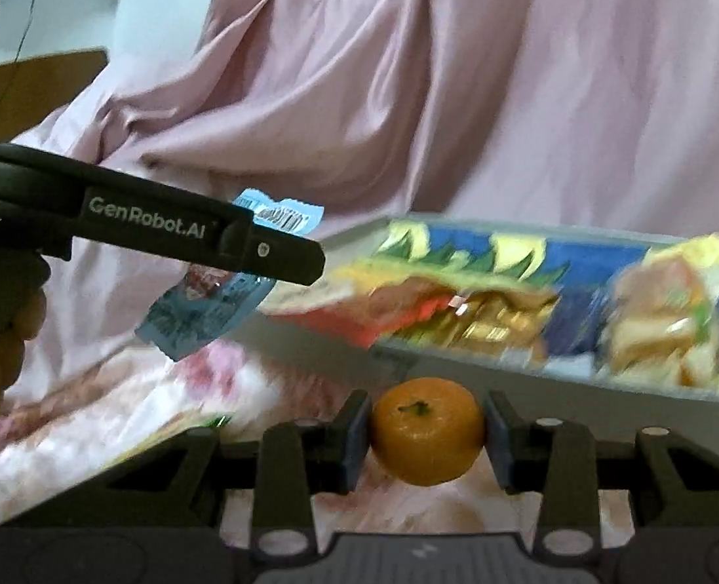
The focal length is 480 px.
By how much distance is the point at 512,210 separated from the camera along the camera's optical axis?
0.528m

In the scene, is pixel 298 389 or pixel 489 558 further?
pixel 298 389

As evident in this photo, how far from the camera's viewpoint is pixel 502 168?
0.531 meters

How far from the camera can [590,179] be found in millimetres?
463

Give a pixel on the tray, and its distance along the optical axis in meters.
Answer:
(682, 400), 0.150 meters

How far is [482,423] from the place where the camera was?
123 millimetres

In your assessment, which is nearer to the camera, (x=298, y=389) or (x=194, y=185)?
(x=298, y=389)

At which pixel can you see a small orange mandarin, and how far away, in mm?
(427, 439), 117 mm

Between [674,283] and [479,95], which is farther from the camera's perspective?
[479,95]

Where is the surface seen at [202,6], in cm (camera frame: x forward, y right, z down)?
(91.6, -37.6, -63.2)

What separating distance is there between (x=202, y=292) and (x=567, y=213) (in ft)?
1.388

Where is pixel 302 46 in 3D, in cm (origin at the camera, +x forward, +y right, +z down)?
(53.3, -7.7, -29.5)

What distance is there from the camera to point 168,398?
38.6 cm

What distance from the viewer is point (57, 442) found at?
0.345 meters

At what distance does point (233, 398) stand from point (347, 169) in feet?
0.860

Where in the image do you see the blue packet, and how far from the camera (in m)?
[203, 311], 0.191 m

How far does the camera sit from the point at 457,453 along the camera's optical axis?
0.117 metres

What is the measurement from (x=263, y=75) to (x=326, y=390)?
1.440 ft

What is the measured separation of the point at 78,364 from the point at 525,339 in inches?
15.26

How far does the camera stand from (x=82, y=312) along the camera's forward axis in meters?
0.405
